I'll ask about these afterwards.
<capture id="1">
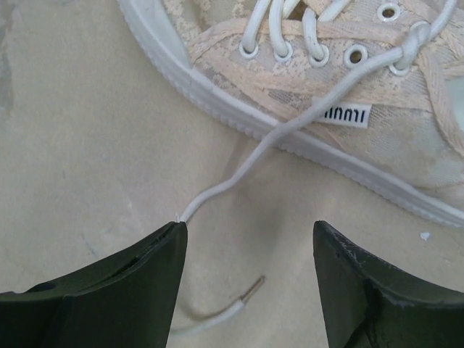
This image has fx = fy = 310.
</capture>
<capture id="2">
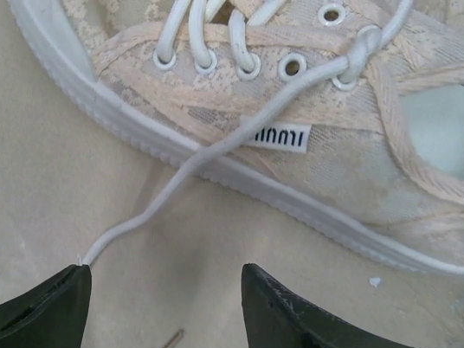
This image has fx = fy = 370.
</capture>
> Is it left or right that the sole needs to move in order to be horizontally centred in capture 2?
right
